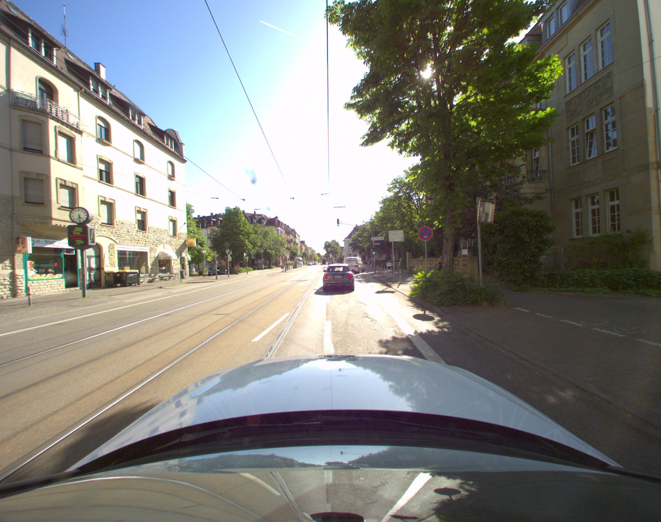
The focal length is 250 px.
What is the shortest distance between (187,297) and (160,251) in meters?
18.7

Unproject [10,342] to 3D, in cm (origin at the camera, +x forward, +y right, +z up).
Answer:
(547, -718, -182)

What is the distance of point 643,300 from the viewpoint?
264 inches

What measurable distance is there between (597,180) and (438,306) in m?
12.3

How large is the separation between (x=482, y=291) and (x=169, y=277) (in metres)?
31.4

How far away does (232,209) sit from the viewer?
5141cm

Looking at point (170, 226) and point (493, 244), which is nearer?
point (493, 244)

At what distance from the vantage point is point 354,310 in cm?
751

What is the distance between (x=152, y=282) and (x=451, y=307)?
27.5m

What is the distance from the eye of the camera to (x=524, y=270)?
32.5 ft

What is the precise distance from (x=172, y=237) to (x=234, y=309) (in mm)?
26708

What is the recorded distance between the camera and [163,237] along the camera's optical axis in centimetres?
2757

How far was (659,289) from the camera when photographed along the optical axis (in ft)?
26.3

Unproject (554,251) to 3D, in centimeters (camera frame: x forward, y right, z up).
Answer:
(1491, 1323, 50)

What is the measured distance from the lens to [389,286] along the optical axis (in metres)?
15.3

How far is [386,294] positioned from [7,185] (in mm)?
22052

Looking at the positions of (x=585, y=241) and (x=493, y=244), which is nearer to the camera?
(x=493, y=244)

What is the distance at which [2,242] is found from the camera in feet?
45.3

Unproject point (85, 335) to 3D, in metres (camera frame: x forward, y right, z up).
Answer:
(5.78, -5.84, -1.74)

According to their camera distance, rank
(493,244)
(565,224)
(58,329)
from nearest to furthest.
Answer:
(58,329), (493,244), (565,224)

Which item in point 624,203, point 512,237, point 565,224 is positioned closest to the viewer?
point 512,237

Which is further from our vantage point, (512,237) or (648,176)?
(648,176)

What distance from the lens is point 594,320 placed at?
5221mm
